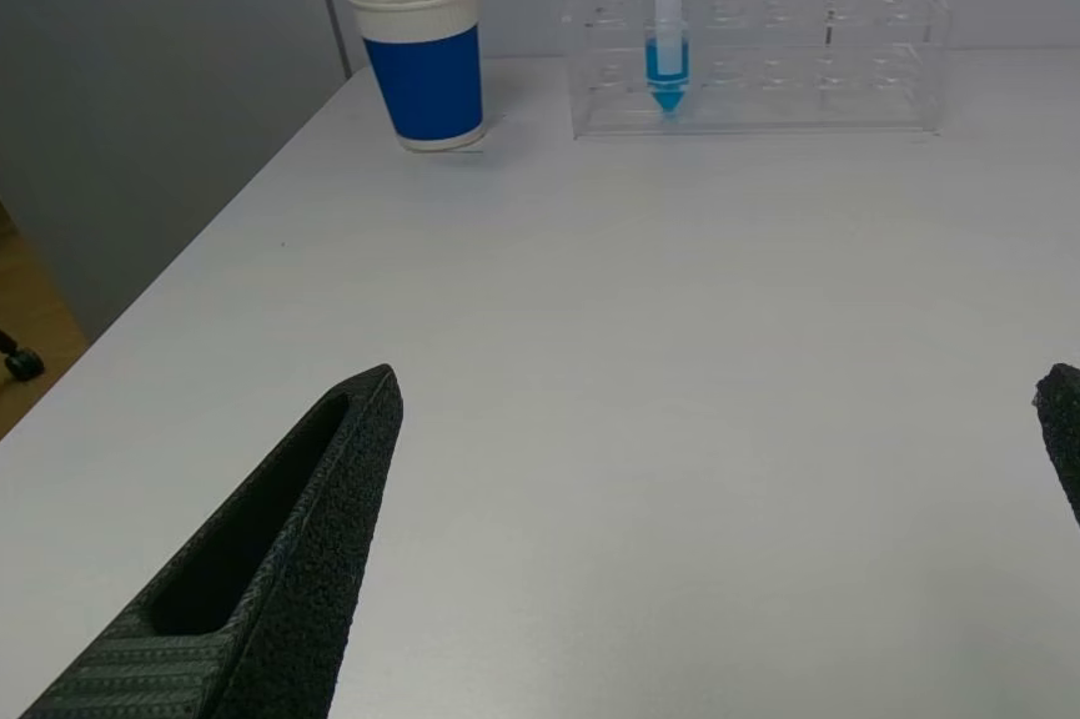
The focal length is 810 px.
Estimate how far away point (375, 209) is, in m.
0.474
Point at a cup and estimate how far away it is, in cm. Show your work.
Pixel: (421, 34)
Edges: (372, 66), (480, 59)
Apparent span = sqrt((480 - 372)^2 + (66 - 59)^2) = 108 px
True span: about 6.7 cm
Depth = focal length * true span / apparent span = 810 * 6.7 / 108 = 50.2 cm
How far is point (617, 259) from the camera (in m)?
0.419
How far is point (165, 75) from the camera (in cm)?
73.7
